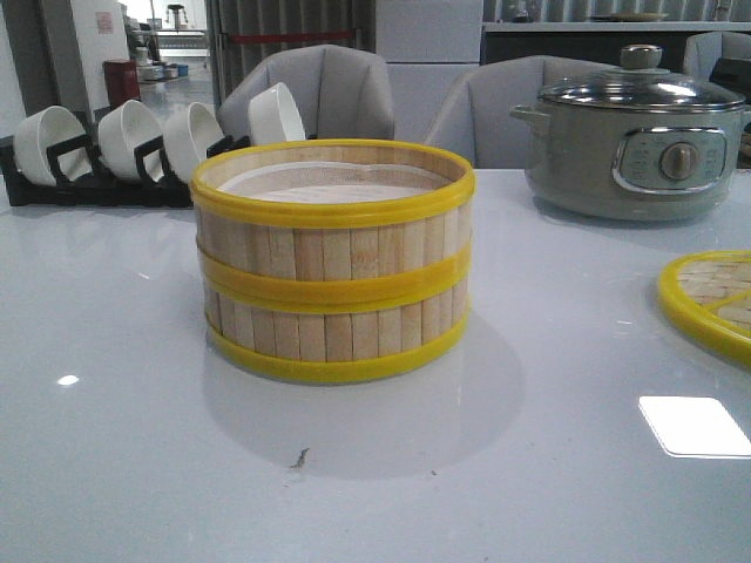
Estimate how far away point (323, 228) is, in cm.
35.9
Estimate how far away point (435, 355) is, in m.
0.430
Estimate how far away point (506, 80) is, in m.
1.099
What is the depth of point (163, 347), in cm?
45.2
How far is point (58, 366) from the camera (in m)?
0.429
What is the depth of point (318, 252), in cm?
36.5
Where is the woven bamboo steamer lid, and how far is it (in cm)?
(705, 297), 46.8 cm
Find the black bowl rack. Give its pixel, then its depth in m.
(78, 175), 0.848 m
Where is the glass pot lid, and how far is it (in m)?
(641, 80), 0.697 m
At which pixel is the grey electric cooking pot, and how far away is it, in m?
(590, 163), 0.665 m
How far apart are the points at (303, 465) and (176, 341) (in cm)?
18.4
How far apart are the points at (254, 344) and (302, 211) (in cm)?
10.7
